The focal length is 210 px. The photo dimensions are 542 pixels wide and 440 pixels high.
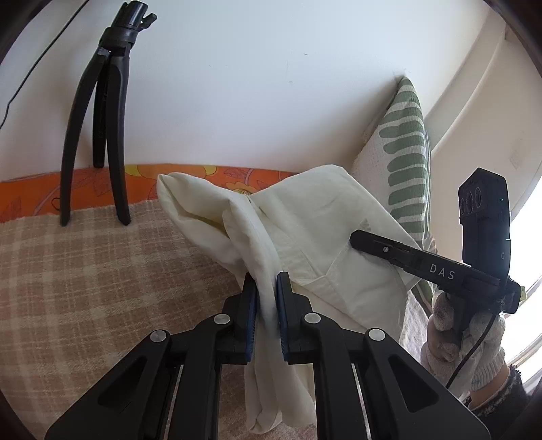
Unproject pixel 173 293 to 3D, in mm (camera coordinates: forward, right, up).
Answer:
(158, -80, -60)

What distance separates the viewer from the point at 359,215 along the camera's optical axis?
0.196m

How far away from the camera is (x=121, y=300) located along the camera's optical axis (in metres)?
0.128

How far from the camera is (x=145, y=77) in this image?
15.8 cm

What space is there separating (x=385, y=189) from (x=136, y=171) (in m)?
0.528

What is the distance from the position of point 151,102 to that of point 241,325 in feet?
0.823

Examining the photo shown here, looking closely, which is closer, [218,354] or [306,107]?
[218,354]

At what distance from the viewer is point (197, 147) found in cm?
28.6

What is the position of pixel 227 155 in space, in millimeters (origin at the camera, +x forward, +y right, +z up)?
(333, -67, 116)

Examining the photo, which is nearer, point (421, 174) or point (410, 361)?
point (410, 361)

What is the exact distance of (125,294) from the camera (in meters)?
0.132

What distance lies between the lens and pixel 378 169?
455 millimetres

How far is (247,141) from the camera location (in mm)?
334

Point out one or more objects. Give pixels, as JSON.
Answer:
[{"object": "clamped shirt", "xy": [325, 237]}]

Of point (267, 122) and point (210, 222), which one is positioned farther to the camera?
point (267, 122)

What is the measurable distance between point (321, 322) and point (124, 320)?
5.56 inches

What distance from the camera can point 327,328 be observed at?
0.246 feet

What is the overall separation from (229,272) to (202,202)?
100 mm
